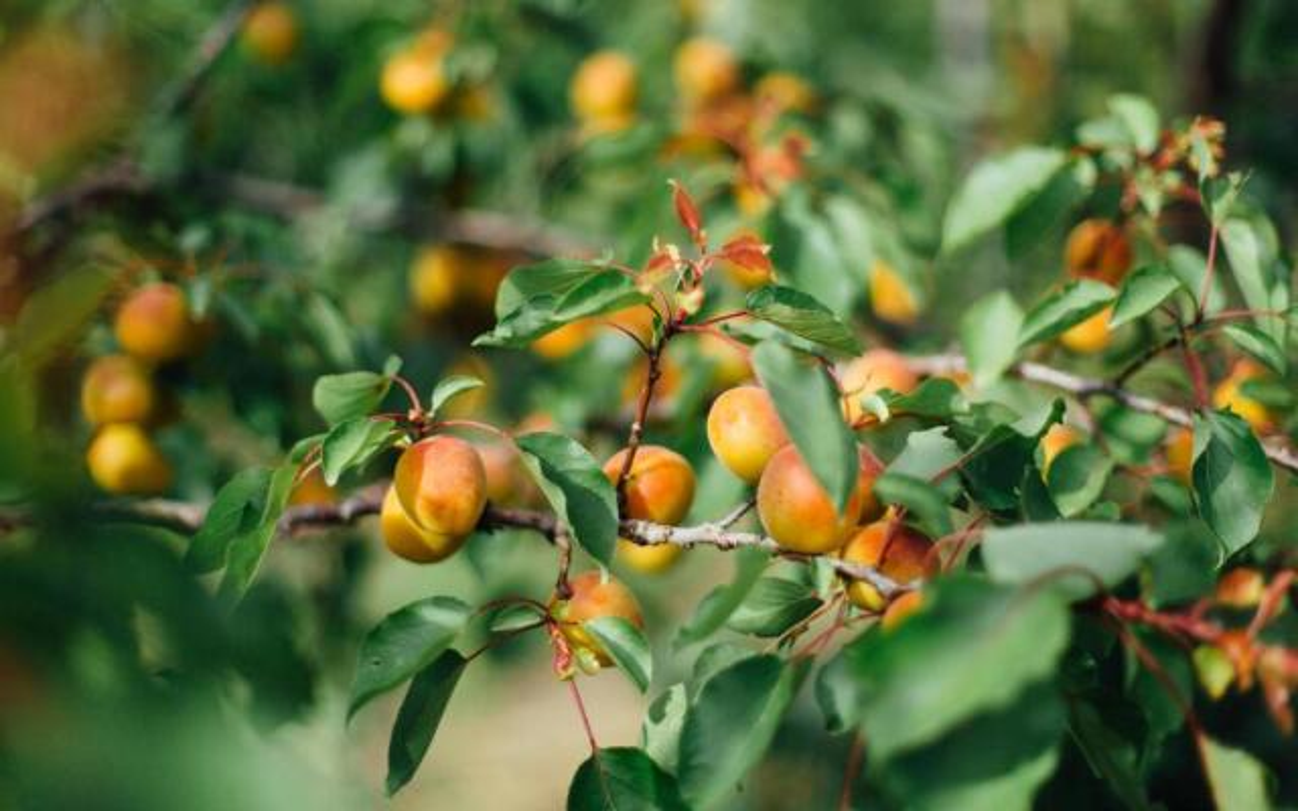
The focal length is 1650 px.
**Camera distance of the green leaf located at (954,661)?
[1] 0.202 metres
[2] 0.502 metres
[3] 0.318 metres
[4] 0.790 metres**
2

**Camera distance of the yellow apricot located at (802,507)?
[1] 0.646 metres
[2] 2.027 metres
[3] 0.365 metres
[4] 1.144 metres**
1

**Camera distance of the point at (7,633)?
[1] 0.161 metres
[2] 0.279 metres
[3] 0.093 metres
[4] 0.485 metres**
4

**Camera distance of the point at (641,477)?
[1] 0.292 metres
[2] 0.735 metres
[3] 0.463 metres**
2

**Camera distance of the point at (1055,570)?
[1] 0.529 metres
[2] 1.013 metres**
1

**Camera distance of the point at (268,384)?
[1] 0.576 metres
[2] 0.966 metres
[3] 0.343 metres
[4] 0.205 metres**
2

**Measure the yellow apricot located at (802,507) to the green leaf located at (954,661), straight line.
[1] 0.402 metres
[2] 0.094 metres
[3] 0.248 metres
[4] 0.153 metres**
4

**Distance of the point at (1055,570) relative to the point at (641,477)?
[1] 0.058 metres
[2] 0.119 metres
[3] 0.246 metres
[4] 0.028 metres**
3

